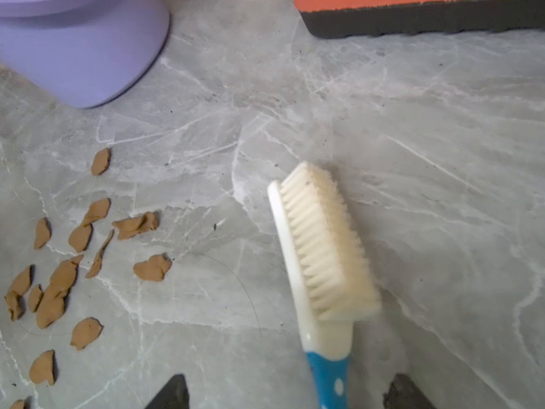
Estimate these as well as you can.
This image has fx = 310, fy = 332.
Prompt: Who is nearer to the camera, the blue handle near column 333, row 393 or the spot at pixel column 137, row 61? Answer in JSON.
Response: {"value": "blue handle near column 333, row 393"}

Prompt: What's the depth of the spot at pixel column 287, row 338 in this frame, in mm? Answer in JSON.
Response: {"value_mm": 171}

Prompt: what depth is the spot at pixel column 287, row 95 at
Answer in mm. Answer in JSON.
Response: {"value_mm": 248}

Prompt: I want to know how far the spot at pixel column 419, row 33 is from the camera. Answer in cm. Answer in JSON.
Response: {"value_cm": 22.0}

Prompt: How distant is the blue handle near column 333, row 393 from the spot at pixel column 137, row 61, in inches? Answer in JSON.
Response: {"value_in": 13.1}

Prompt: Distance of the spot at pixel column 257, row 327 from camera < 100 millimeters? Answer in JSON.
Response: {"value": false}

